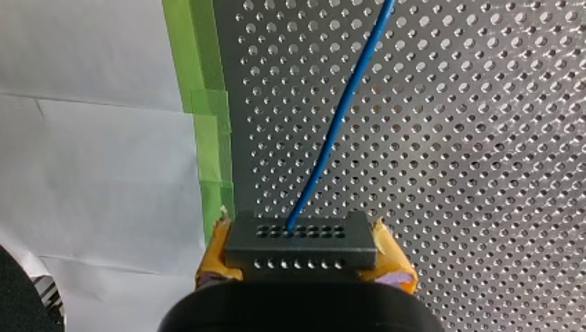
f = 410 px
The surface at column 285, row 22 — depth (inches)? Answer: 15.4
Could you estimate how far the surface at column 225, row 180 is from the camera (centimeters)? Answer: 48.1
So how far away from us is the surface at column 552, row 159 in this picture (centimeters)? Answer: 41.3
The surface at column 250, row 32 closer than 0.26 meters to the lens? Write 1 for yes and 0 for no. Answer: 0
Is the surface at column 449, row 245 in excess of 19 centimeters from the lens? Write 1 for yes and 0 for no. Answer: 1
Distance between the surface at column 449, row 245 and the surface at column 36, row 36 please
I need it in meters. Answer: 0.506
